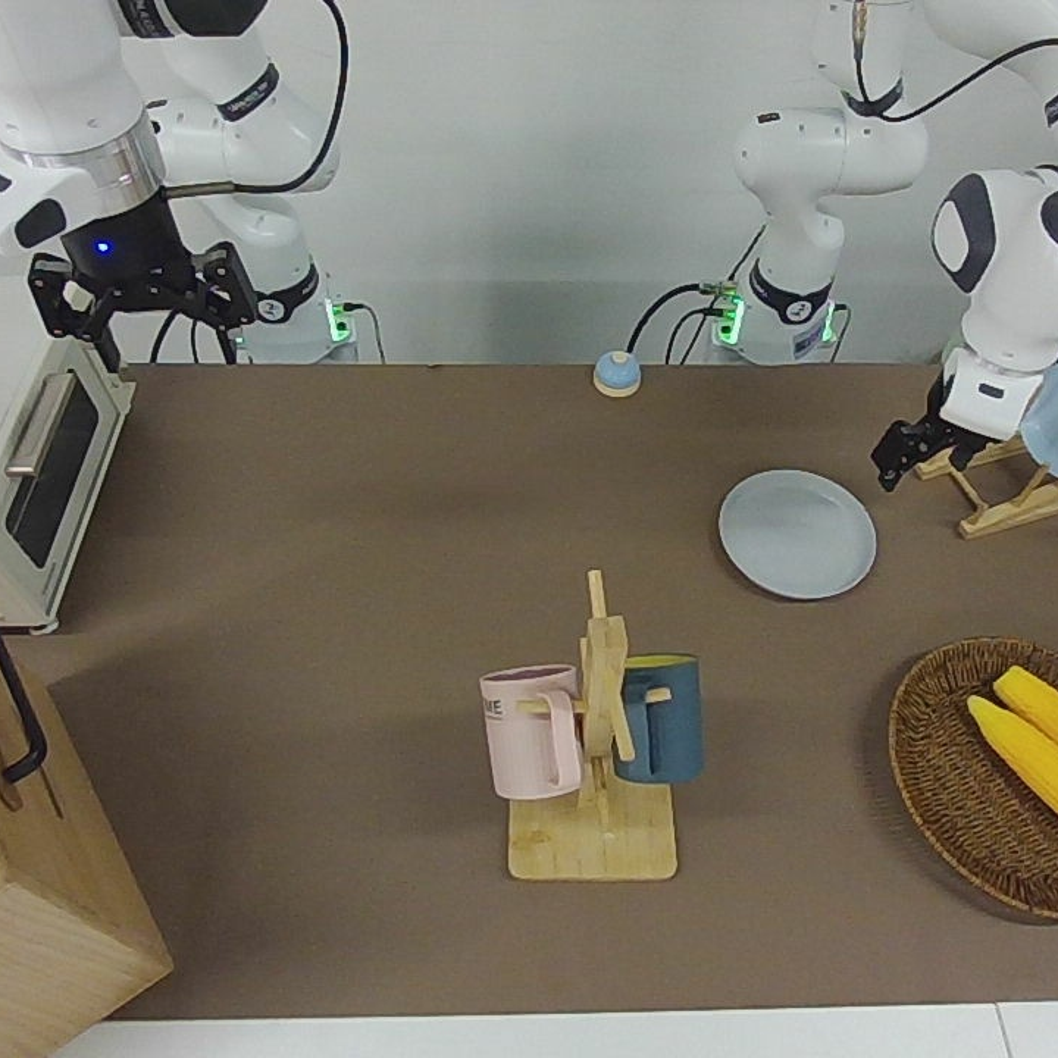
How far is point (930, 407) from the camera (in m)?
0.900
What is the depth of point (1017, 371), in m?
0.801
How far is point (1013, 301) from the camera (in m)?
0.756
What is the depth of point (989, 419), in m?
0.801
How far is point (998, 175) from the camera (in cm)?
79.0
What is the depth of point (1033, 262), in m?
0.726
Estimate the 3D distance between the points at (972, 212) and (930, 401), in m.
0.188
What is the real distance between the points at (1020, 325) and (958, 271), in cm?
7.9
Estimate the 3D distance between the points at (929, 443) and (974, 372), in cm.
12.3
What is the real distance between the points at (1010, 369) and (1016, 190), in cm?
15.1
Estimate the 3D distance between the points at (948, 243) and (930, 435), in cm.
19.1
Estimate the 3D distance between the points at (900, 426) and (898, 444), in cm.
1.8
